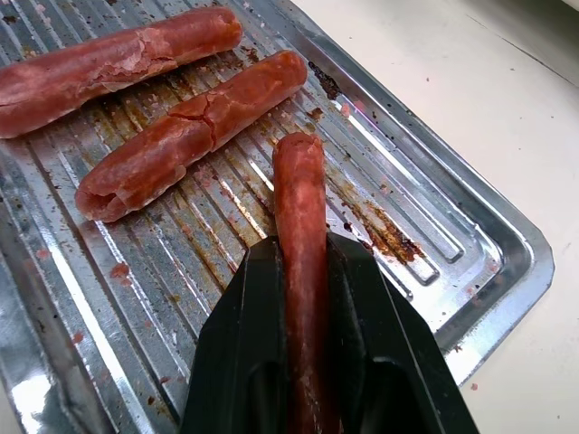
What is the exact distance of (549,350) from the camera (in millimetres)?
101

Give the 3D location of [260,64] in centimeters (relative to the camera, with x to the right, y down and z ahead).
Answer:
(-0.9, -5.3, 12.5)

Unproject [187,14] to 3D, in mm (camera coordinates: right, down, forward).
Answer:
(-35, -74, 129)

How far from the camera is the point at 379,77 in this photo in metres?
0.152

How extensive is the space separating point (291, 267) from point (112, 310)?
47 millimetres

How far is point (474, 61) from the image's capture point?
0.167 metres

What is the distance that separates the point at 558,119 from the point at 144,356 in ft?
0.603

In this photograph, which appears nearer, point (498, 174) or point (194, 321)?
point (194, 321)

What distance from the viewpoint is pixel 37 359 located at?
8.2 cm

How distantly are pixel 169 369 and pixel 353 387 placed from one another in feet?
0.154

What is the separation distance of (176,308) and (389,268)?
0.202ft

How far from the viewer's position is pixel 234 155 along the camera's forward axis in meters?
0.121

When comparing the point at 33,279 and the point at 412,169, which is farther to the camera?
the point at 412,169

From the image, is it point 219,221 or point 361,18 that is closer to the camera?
point 219,221

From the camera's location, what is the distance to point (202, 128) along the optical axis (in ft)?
0.351

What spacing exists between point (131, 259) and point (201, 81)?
73 mm

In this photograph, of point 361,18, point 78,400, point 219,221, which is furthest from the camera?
point 361,18

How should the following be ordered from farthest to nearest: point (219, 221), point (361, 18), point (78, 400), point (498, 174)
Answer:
point (361, 18), point (498, 174), point (219, 221), point (78, 400)

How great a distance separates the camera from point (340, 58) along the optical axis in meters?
0.144

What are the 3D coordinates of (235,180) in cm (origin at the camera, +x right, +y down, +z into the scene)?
(-1.6, -1.2, 11.6)

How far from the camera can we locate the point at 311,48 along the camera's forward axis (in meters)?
0.148

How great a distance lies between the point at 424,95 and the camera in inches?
5.91

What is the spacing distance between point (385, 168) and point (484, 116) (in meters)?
0.060
